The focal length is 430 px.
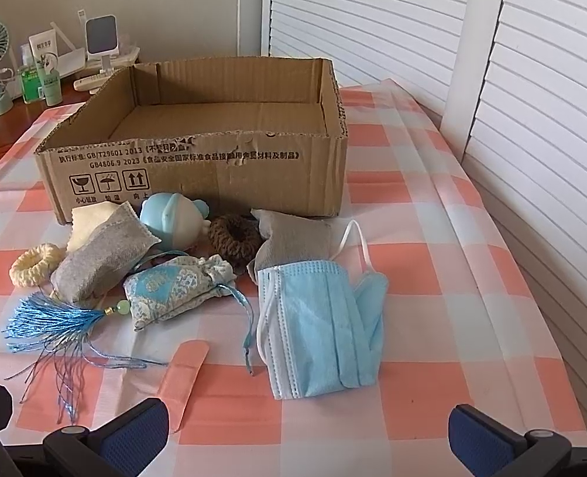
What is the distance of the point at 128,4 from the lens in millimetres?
934

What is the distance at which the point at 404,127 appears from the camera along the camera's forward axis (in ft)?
1.689

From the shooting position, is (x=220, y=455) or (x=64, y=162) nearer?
(x=220, y=455)

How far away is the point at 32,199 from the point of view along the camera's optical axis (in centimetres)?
39.7

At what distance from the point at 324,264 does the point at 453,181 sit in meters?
0.216

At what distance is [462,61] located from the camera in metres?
0.470

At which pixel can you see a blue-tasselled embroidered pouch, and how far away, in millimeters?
(176, 292), 272 millimeters

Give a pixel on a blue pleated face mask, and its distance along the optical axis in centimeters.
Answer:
(325, 330), 23.5 centimeters

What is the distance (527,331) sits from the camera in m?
0.271

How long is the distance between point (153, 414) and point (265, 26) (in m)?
1.147

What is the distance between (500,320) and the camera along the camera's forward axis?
0.911 ft

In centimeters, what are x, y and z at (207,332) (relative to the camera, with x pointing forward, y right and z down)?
(27.1, -5.5, 5.9)

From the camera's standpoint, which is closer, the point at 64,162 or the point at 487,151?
the point at 64,162

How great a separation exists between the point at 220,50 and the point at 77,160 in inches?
36.62

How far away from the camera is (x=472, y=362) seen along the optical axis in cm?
25.2

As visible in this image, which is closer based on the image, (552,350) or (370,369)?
(370,369)

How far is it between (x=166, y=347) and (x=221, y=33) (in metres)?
1.053

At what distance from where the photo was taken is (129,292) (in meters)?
0.281

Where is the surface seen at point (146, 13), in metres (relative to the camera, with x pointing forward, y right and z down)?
(0.968, -0.375, -0.590)

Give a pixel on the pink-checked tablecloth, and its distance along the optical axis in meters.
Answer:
[413, 313], 0.284 meters

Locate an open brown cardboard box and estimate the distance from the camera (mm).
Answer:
(208, 178), 334 mm
